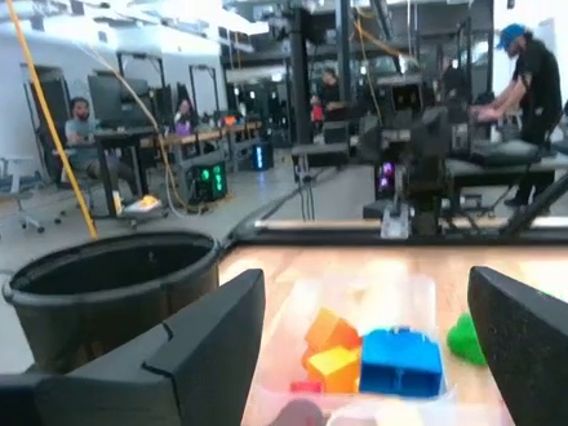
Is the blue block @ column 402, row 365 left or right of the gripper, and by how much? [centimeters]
right by 4.7 centimeters

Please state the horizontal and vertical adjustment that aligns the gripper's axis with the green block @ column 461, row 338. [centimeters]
right by 12.7 centimeters and down by 21.5 centimeters

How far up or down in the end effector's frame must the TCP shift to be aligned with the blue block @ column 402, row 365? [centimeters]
down by 16.6 centimeters

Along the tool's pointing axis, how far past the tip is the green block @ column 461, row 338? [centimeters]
25.9 centimeters

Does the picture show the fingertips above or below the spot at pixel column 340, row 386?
above

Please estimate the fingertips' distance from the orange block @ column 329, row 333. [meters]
0.306 meters

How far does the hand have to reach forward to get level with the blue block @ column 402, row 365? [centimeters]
16.2 centimeters

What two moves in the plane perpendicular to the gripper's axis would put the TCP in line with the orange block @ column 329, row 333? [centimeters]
left by 0.8 centimeters and down by 19.3 centimeters

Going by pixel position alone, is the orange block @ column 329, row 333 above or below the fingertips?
below

